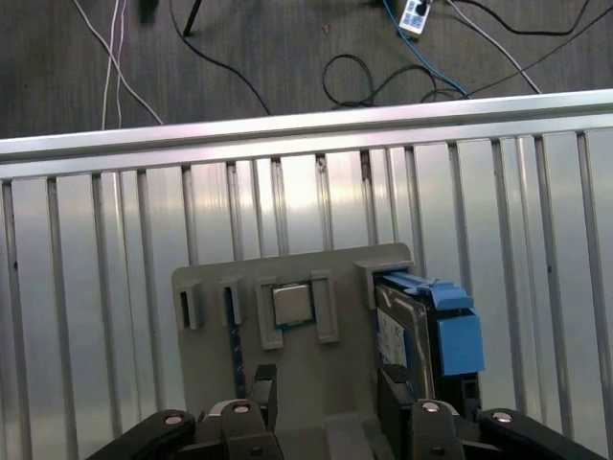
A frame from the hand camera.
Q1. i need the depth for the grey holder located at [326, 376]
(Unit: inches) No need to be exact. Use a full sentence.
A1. In this image, the depth of the grey holder located at [326, 376] is roughly 13 inches.

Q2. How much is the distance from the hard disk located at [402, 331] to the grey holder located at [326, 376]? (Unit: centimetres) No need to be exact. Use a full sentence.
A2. The Euclidean distance from the hard disk located at [402, 331] to the grey holder located at [326, 376] measures 13 centimetres.

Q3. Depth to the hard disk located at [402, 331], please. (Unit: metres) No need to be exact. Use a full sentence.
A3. From the viewpoint of this photo, the hard disk located at [402, 331] is 0.22 metres away.

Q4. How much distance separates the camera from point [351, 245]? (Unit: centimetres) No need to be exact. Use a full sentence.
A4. From where the picture was taken, point [351, 245] is about 34 centimetres away.

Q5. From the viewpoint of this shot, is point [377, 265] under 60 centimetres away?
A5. yes

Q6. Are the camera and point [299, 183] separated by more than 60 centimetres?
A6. no

